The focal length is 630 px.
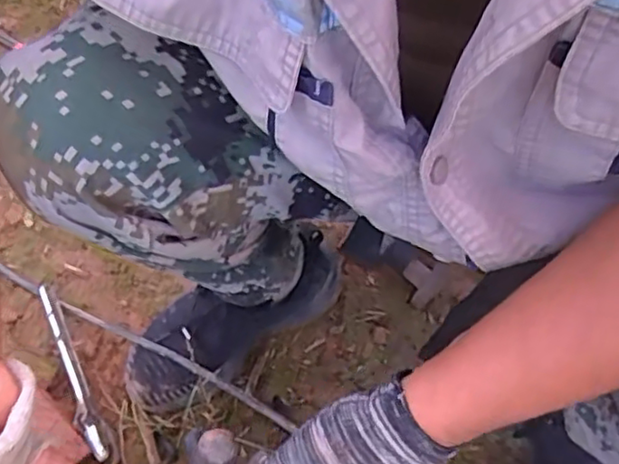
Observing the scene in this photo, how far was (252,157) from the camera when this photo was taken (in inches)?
14.99

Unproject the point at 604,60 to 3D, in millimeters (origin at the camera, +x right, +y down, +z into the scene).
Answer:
(112, -66, 248)

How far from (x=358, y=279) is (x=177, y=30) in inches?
22.13

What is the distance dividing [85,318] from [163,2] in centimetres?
56.7

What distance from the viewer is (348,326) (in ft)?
2.550

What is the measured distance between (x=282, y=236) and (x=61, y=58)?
32.3 cm

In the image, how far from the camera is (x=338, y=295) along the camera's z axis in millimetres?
790

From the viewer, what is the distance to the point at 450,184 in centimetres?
34.8

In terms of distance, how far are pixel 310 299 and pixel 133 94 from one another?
461mm

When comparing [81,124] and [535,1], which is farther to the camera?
[81,124]

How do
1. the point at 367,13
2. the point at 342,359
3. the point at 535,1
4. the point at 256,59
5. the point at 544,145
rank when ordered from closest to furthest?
the point at 535,1, the point at 367,13, the point at 256,59, the point at 544,145, the point at 342,359

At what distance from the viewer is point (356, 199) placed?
367 mm

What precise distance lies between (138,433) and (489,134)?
50.8 cm

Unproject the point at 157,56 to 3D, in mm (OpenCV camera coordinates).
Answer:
(-82, -95, 331)

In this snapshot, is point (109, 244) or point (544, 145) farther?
point (109, 244)

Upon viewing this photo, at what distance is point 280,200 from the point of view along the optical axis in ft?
1.390

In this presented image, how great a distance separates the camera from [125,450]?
660mm

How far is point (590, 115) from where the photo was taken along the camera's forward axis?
26.1 cm

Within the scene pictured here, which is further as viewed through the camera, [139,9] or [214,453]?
[214,453]

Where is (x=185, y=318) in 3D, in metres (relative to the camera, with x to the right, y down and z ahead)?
(-0.137, 0.096, 0.694)

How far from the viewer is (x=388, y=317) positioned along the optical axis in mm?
792

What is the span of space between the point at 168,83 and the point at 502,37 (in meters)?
0.180

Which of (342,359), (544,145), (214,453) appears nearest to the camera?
(544,145)
